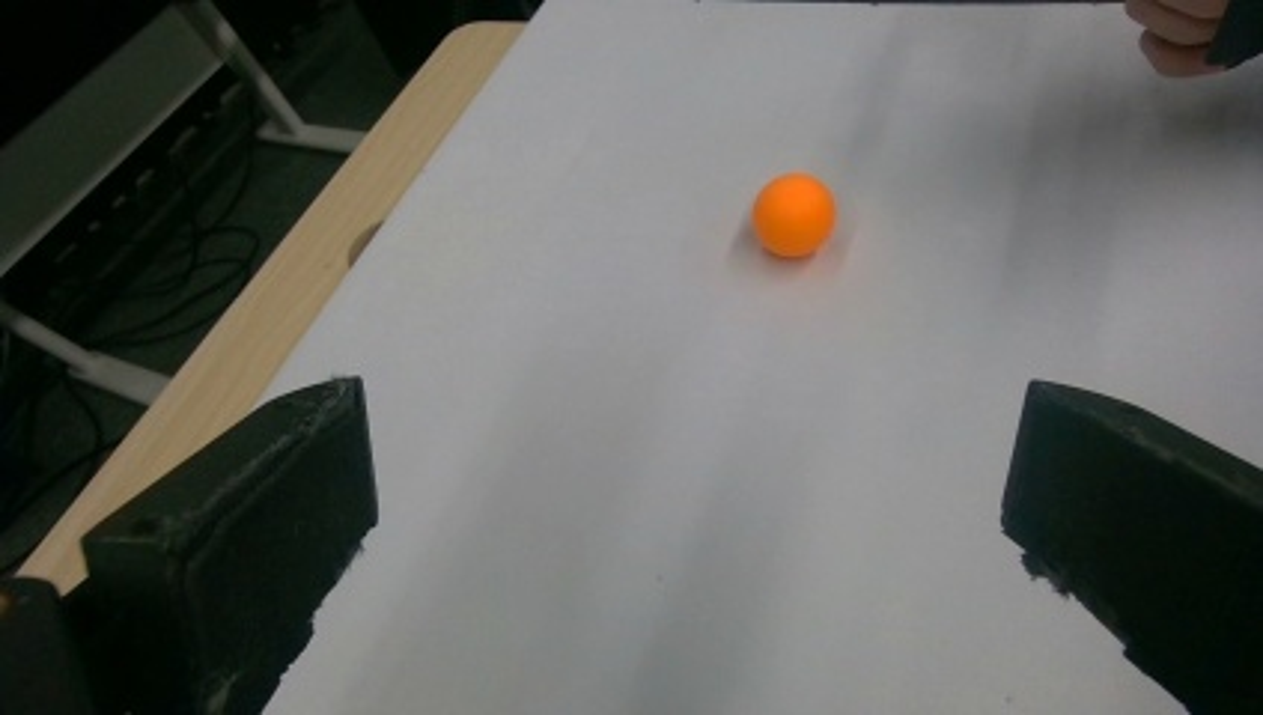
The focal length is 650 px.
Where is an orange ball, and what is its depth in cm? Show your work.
Position in the image: (796, 213)
Edge pixels: (764, 245), (823, 186)
Apparent span = sqrt((823 - 764)**2 + (245 - 186)**2) = 83 px
Real span ~ 3.8 cm
Depth = focal length * real span / apparent span = 650 * 3.8 / 83 = 29.8 cm
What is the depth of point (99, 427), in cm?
131.5
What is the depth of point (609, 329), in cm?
33.2
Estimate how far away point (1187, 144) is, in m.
0.318
